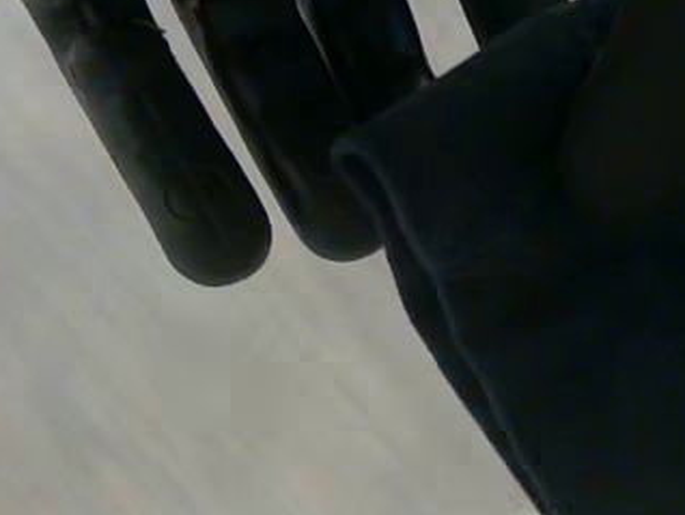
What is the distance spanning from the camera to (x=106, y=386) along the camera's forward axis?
1.940 ft

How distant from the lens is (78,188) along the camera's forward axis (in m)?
0.597

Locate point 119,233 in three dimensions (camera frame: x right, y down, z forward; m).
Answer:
(-0.150, -0.016, 0.599)

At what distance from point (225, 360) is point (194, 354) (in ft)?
0.069

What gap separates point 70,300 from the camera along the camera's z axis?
0.592m

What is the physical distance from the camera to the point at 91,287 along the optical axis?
0.594 meters

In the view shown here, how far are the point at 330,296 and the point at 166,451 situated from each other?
0.154 meters

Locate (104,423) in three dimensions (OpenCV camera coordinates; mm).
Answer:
(-159, 112, 590)

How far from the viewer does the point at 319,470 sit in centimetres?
60.5

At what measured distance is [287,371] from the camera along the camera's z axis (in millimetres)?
606

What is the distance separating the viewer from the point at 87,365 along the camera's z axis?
1.939ft

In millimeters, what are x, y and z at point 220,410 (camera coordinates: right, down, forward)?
(-83, 106, 599)

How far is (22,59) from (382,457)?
0.370 meters

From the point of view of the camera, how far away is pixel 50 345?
0.589 m

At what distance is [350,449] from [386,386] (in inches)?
2.02

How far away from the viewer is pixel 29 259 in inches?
23.26

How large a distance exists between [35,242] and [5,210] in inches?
1.13
